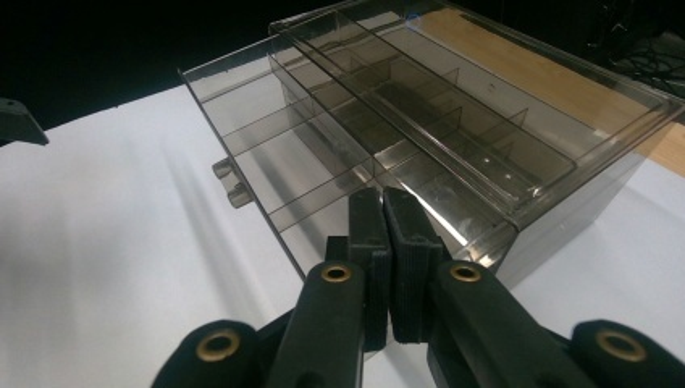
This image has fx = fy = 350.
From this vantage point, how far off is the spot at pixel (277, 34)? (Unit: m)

Approximately 0.270 metres

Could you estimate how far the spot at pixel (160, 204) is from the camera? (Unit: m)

Approximately 0.300 metres

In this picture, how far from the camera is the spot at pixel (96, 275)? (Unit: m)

Approximately 0.258 metres

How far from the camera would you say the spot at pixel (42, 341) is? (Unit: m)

Approximately 0.229 metres

